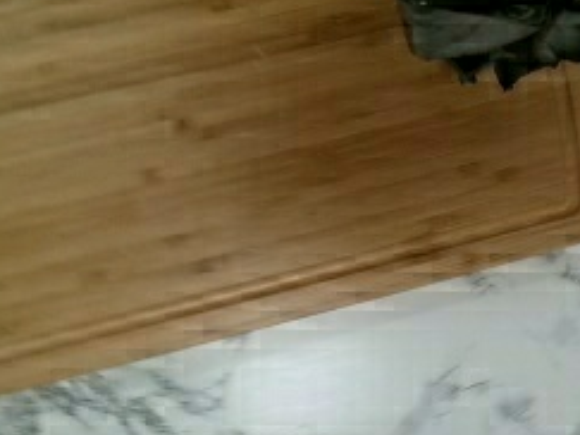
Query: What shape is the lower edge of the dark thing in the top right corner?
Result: Jagged and uneven
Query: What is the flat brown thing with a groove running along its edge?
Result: It is a wooden cutting board.
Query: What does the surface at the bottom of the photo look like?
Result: It is a white surface with grey, marble-like veins.
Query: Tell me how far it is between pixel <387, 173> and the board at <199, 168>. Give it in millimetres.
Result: 96
